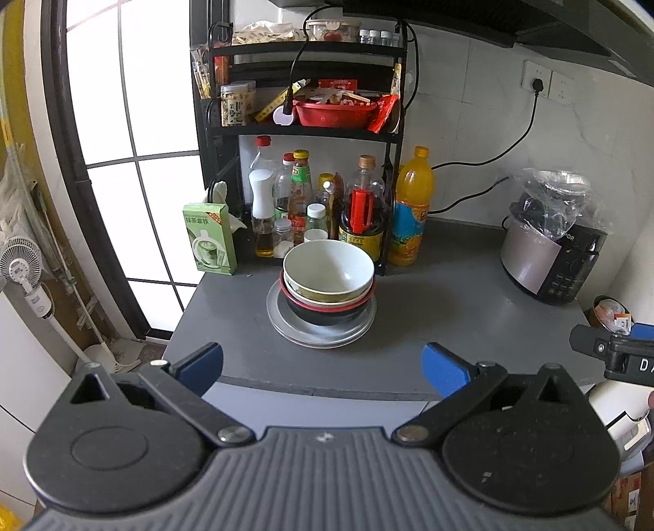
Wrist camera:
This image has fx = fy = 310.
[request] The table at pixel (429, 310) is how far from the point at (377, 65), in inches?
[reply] That's roughly 21.9 in.
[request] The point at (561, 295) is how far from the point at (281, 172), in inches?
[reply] That's roughly 28.6 in.
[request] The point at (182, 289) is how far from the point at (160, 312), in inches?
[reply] That's roughly 9.6 in.
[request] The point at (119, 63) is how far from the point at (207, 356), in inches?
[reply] That's roughly 39.1 in.
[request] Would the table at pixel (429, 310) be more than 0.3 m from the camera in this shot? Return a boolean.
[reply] True
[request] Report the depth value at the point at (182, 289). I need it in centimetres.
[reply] Somewhere near 115.0 cm.
